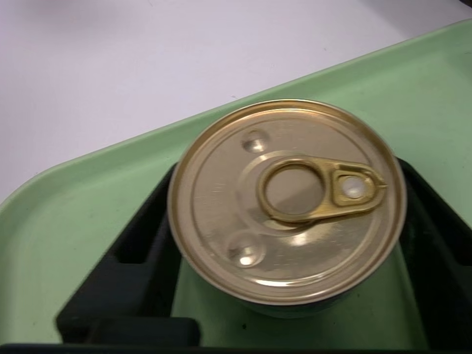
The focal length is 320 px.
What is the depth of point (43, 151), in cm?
16.5
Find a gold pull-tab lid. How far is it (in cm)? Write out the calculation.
Position in the image: (346, 191)
Opposite edges: (257, 192), (384, 181)
Size in pixels = sqrt((384 - 257)**2 + (192 - 181)**2) = 127 px
True size ~ 3.3 cm
Distance from the camera = focal length * true size / size in pixels = 320 * 3.3 / 127 = 8.3 cm
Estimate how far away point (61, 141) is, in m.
0.17
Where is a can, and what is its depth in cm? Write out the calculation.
Position in the image: (287, 193)
Opposite edges: (208, 282), (365, 124)
Size in pixels = sqrt((365 - 208)**2 + (282 - 124)**2) = 223 px
True size ~ 6.0 cm
Distance from the camera = focal length * true size / size in pixels = 320 * 6.0 / 223 = 8.6 cm
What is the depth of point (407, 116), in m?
0.15
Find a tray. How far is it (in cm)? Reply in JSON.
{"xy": [462, 92], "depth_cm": 15.0}
